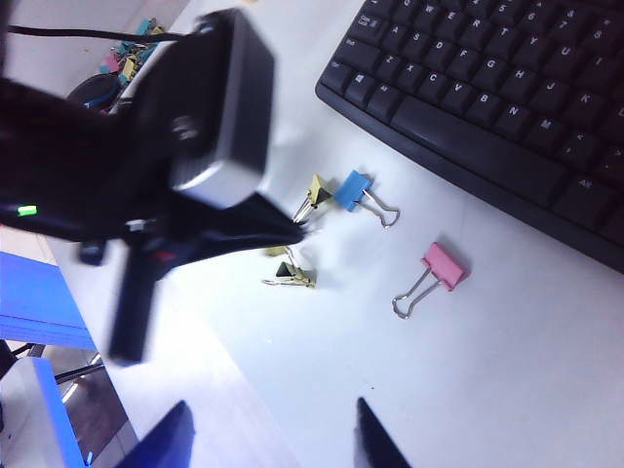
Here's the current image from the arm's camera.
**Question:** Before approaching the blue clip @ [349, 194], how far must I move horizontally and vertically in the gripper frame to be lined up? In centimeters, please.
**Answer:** right 2.6 cm; down 5.5 cm

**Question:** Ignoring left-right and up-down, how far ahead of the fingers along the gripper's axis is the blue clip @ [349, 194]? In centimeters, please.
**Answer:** around 21.2 cm

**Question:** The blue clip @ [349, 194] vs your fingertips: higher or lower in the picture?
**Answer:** higher

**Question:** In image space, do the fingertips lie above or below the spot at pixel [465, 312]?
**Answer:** below

